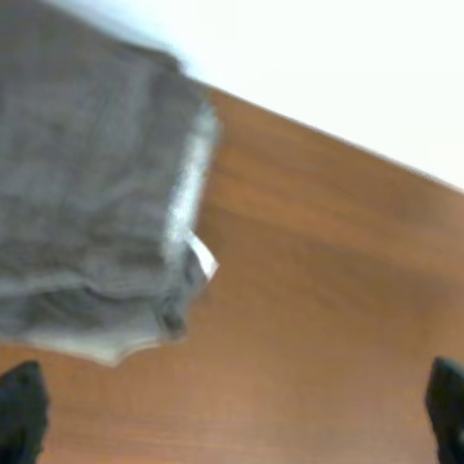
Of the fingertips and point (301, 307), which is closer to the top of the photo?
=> point (301, 307)
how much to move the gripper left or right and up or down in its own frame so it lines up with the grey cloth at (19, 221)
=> 18.5 cm to the left / 7.3 cm down
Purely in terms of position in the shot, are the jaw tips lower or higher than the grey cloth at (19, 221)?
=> lower
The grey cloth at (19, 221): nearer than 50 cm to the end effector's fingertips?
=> yes
